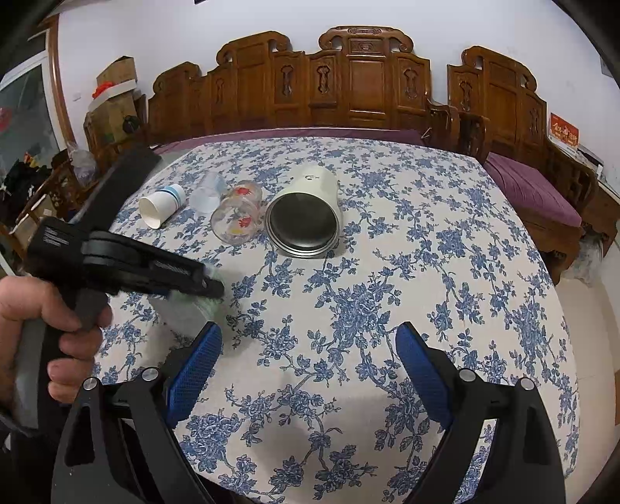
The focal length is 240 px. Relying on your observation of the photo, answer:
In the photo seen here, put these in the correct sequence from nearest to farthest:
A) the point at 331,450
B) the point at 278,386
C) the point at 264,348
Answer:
the point at 331,450 < the point at 278,386 < the point at 264,348

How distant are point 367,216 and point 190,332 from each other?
293 mm

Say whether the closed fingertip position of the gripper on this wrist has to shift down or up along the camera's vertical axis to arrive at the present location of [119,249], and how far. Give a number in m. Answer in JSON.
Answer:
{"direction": "up", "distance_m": 0.043}

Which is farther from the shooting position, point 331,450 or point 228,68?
point 228,68

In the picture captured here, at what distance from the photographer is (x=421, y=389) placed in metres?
0.084

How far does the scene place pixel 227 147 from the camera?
2.307ft

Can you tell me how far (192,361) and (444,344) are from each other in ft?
0.738

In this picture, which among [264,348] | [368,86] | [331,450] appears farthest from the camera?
[368,86]

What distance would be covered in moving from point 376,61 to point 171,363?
4.812ft

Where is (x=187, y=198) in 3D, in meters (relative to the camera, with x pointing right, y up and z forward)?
(-0.267, 0.140, 0.467)

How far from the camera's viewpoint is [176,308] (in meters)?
0.205

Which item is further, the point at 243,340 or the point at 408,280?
the point at 408,280

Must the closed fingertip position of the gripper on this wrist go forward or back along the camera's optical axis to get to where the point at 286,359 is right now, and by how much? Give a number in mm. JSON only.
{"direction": "forward", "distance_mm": 82}

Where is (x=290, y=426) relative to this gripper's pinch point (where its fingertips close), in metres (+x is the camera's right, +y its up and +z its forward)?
(-0.017, -0.102, 0.037)

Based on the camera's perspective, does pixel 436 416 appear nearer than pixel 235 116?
Yes

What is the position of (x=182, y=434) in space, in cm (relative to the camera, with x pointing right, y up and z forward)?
(-11.8, -16.1, 15.5)

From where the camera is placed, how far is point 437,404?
69mm

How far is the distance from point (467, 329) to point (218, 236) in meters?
0.359

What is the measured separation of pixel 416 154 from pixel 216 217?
0.536 m

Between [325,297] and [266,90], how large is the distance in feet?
4.732

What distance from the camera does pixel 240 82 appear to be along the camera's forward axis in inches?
46.17

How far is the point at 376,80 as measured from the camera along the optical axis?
98.0 cm

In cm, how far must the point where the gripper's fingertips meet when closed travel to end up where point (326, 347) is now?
10.1

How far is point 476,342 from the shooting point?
197 millimetres

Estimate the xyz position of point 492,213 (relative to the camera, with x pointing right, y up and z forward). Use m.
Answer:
(0.356, 0.093, 0.353)

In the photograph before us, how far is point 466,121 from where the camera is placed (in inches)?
25.28

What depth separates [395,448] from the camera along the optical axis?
0.142 metres
